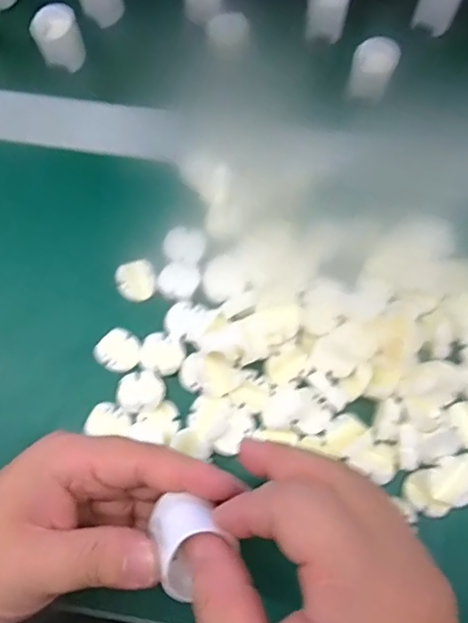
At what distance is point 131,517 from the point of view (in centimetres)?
24.8

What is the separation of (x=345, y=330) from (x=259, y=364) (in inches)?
2.23

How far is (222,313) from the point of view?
335 millimetres

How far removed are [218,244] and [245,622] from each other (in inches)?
9.20

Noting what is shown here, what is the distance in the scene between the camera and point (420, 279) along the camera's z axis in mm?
342

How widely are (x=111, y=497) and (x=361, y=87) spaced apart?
33.1cm

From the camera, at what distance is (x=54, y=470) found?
0.733 feet

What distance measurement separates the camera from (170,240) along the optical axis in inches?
14.14

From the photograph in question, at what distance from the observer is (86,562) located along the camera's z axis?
0.210 meters

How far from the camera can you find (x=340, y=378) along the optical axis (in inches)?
13.02

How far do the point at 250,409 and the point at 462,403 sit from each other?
12.9 centimetres

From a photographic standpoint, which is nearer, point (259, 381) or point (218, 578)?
point (218, 578)

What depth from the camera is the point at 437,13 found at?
41.7 centimetres

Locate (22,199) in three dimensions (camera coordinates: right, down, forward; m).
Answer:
(-0.158, -0.084, 0.399)

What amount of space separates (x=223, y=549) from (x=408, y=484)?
163 millimetres

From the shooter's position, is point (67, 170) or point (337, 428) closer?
point (337, 428)

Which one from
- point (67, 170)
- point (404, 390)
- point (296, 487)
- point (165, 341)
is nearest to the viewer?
point (296, 487)

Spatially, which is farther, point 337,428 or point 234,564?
point 337,428

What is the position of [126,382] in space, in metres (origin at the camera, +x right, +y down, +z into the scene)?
(-0.067, 0.044, 0.332)

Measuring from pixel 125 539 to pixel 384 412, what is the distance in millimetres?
169

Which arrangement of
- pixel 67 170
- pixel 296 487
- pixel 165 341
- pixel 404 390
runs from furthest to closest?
pixel 67 170
pixel 165 341
pixel 404 390
pixel 296 487

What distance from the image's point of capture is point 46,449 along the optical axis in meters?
0.229

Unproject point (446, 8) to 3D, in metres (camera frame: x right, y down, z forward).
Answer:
(0.163, -0.233, 0.412)
